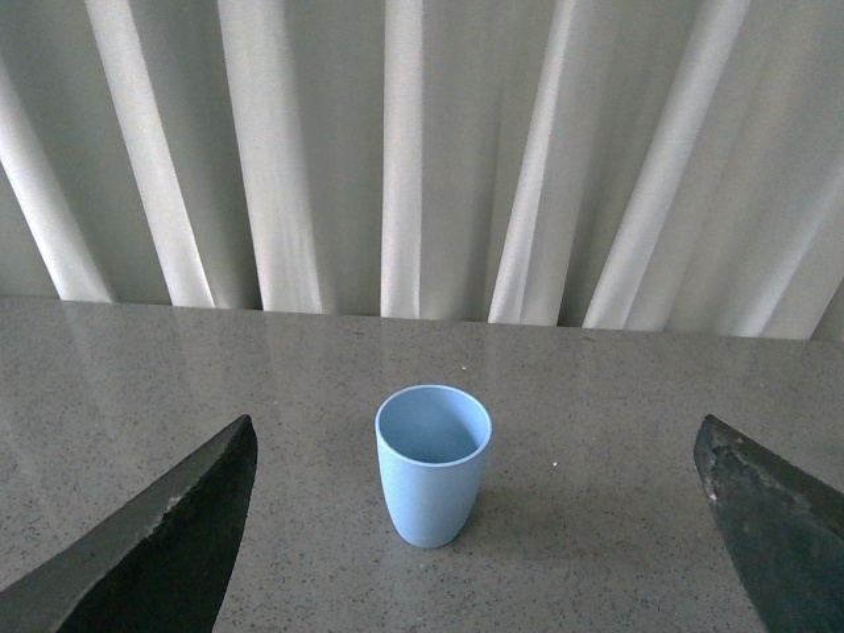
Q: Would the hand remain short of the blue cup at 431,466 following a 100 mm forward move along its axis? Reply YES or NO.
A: YES
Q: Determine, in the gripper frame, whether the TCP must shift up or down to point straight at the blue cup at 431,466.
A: down
